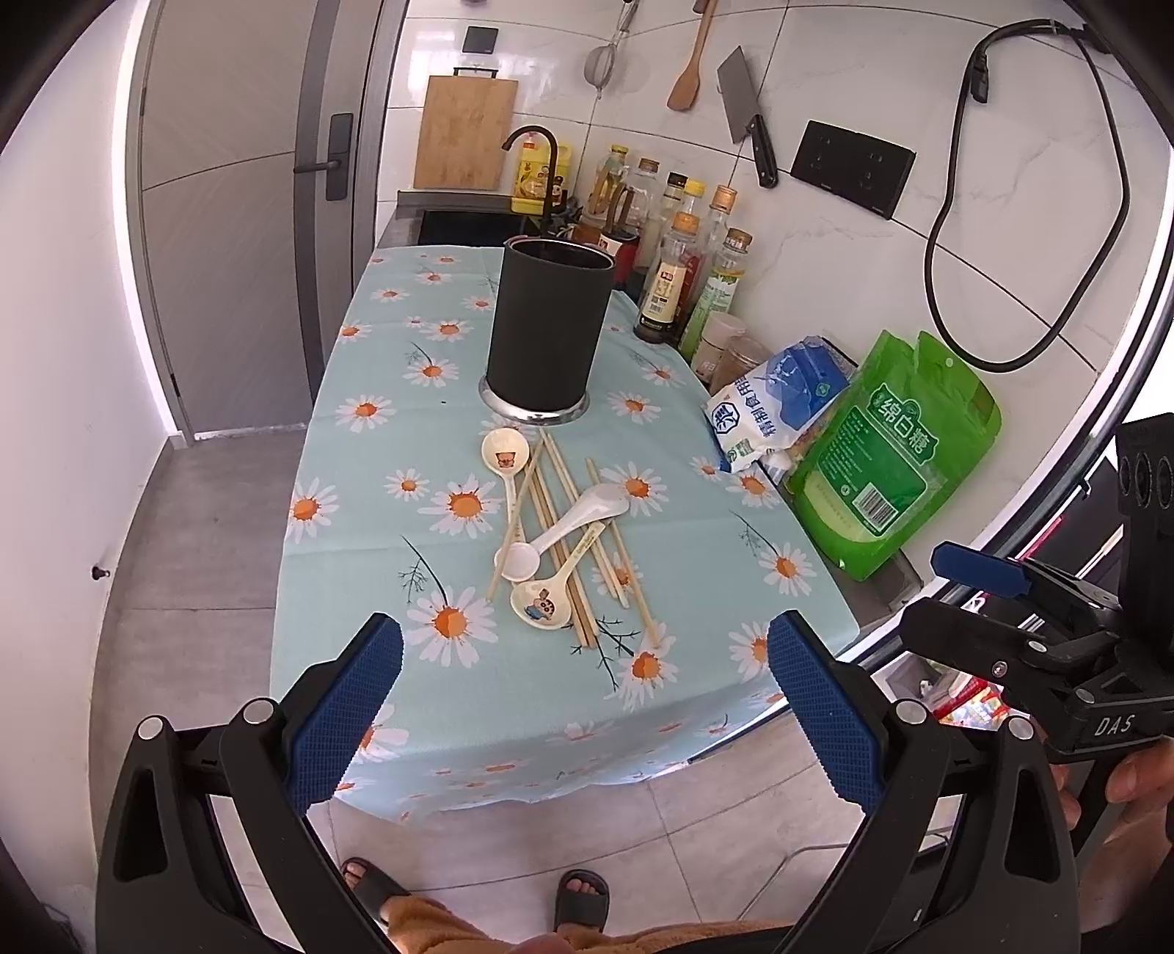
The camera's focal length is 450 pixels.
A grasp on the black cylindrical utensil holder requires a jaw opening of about 10.0cm.
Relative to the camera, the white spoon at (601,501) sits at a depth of 35.8cm.
